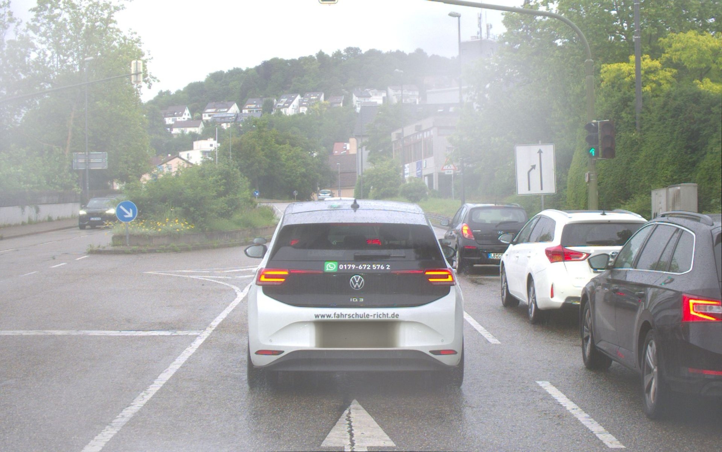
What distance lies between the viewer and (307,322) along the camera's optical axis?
9731 mm

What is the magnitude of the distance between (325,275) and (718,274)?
300cm

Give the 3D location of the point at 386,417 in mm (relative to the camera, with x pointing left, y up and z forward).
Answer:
(-210, -1442, 9571)

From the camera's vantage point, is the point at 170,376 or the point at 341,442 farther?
the point at 170,376

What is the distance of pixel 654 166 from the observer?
101ft

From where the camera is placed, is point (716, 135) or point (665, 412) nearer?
point (665, 412)

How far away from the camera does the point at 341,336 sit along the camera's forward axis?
31.9ft

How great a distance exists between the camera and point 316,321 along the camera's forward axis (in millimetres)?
9695

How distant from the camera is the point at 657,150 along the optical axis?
3095 centimetres

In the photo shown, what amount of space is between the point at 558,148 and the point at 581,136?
2.19 meters

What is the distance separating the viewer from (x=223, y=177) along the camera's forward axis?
38007mm

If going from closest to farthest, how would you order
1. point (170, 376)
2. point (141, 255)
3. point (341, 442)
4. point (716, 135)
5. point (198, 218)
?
point (341, 442) → point (170, 376) → point (716, 135) → point (141, 255) → point (198, 218)

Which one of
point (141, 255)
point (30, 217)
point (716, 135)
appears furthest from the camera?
point (30, 217)

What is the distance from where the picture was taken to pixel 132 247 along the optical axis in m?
34.6

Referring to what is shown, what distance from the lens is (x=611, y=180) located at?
1311 inches

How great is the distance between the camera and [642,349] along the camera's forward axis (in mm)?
9865

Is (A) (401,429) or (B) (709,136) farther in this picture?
(B) (709,136)

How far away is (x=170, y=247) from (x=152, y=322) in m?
19.2

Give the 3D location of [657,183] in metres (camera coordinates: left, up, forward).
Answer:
(-7.11, 0.89, 30.68)

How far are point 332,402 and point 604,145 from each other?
66.4 ft

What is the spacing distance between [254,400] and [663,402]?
3.12 metres

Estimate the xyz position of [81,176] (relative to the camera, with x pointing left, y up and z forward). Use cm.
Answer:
(1711, 272, 7943)

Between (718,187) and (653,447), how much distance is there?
20.2 metres
